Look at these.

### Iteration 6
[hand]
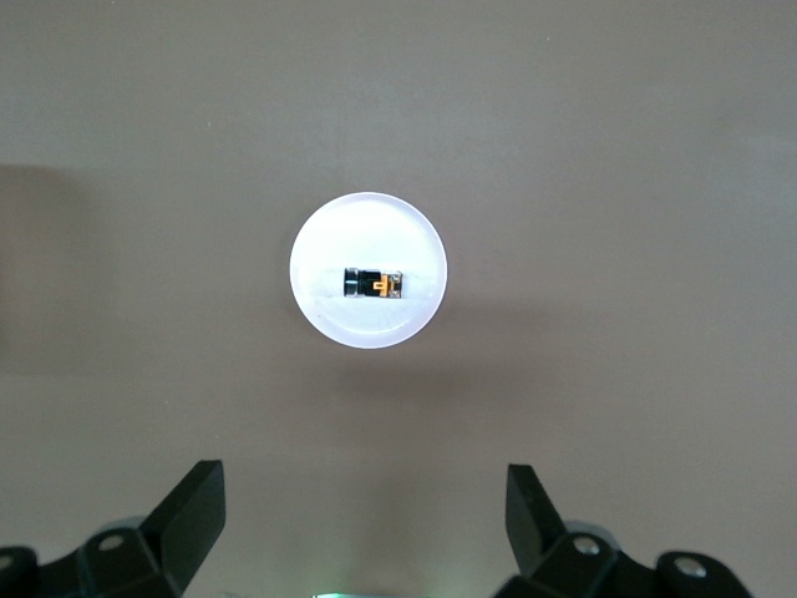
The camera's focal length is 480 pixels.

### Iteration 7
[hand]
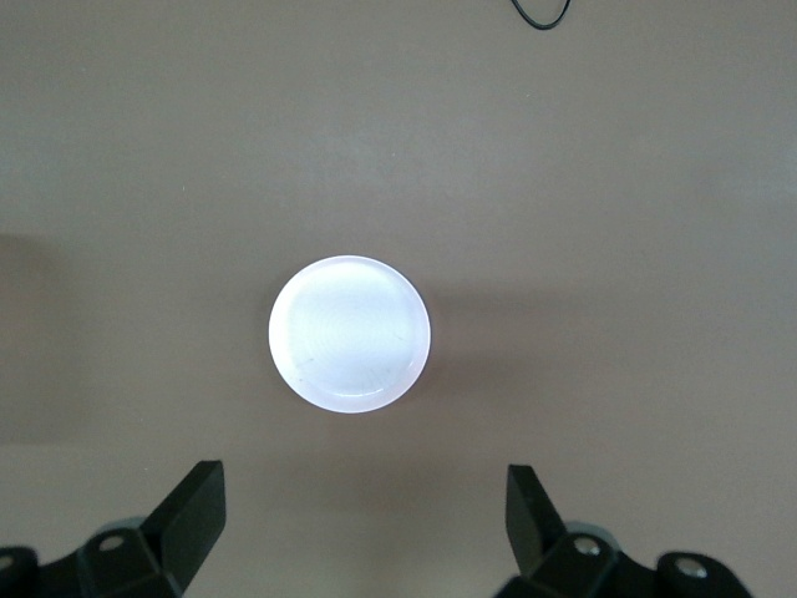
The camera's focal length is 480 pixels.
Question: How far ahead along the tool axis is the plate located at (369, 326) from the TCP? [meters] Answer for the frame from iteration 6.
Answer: 0.433

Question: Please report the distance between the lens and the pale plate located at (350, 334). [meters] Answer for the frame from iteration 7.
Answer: 0.568

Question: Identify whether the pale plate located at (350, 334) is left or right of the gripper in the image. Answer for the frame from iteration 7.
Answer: left

